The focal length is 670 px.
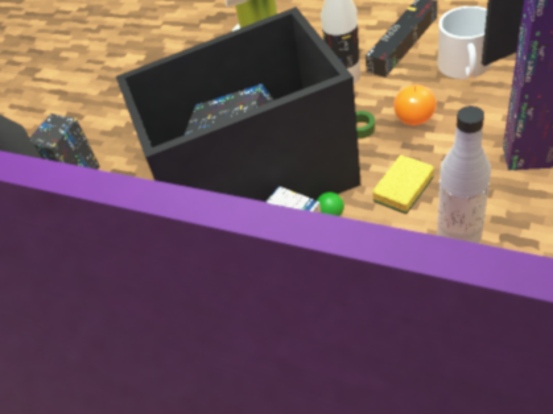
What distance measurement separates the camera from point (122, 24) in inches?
59.30

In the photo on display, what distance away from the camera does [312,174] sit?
1.029 m

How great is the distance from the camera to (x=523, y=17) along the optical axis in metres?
0.911

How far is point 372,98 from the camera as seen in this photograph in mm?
1217

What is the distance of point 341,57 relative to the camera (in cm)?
119.7

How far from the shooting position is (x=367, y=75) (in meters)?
1.258

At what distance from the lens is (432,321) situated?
0.301 metres

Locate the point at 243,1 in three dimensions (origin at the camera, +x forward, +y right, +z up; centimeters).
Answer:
(124.1, -6.2, 37.9)

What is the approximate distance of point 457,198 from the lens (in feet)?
2.964

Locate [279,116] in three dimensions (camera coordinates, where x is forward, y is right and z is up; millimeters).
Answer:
(922, 2, 123)

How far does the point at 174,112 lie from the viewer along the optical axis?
108.6 centimetres
